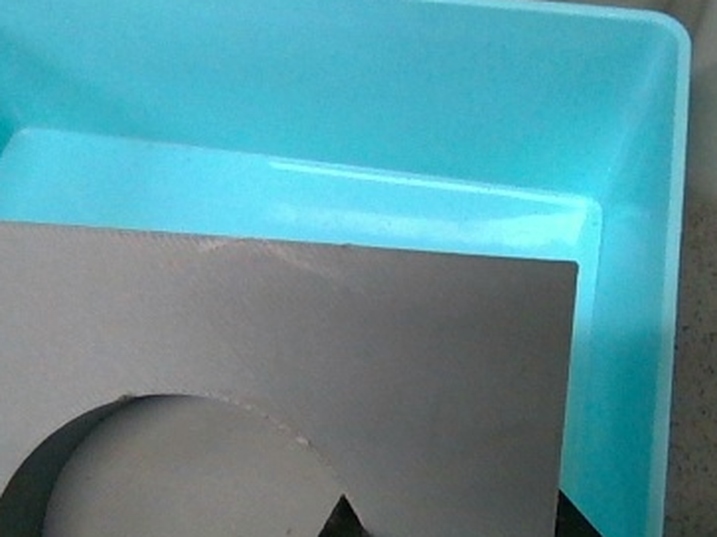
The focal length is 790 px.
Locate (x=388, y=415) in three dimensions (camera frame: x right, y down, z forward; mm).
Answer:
(3, 16, 86)

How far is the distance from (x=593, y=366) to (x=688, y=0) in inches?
5.93

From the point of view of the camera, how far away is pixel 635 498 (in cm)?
20.8

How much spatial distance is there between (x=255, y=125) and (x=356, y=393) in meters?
0.297

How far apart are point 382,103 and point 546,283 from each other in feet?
0.859

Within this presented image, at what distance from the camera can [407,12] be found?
0.295 meters

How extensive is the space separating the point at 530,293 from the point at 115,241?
0.157 ft

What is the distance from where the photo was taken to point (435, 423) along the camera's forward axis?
0.085 meters

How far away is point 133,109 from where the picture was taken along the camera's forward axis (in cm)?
38.0

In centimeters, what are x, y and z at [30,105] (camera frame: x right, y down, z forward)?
(-16.2, -8.0, 39.6)

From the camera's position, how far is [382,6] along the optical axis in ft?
0.971

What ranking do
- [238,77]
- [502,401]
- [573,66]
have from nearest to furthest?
[502,401]
[573,66]
[238,77]

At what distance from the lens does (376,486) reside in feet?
0.281

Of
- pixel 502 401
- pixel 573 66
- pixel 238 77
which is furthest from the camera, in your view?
pixel 238 77

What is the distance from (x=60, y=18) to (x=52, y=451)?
0.941ft

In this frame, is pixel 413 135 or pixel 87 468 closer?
pixel 87 468

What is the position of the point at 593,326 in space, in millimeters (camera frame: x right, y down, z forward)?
(97, 24, 322)

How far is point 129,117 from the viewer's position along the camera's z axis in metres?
0.387

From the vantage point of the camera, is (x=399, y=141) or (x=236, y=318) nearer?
(x=236, y=318)

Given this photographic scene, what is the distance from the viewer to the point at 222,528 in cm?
9.8

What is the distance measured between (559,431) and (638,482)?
0.141 metres

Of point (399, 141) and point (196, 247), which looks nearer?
point (196, 247)

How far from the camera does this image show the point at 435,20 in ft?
0.968
